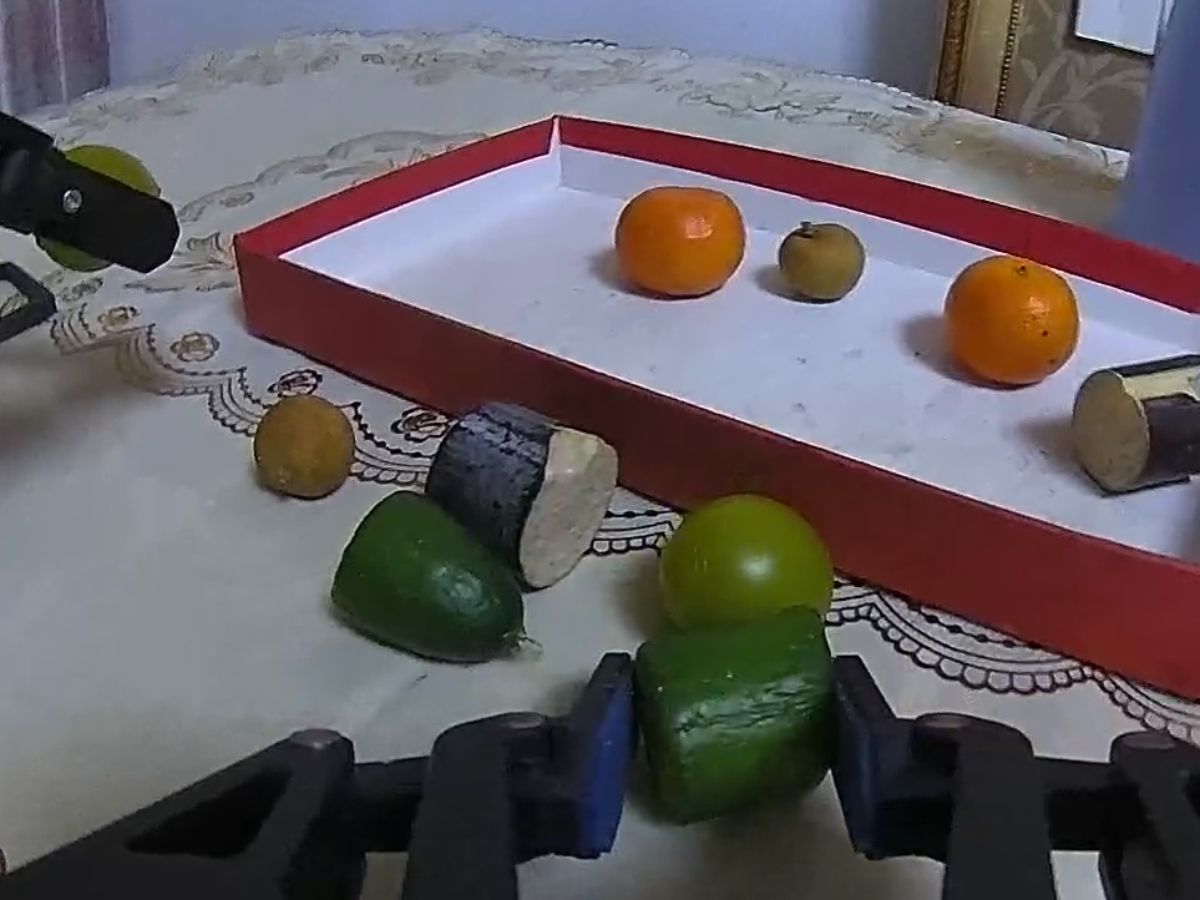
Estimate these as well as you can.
Suppose a depth-based mist overlay is applied to the picture. Which of the green chunk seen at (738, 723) or the small brown fruit seen at (820, 262) would be hidden more by the mist?
the small brown fruit
Suppose the picture is drawn on a screen starting at its bottom row. Which shows up first, the green chunk or the small brown fruit seen at (820, 262)?
the green chunk
Towing the small brown fruit seen at (820, 262) and the green chunk away from the lens together, is the green chunk the trailing one?
yes
Turn this picture through a half turn: is the small brown fruit seen at (820, 262) then on the left or right of it?
left
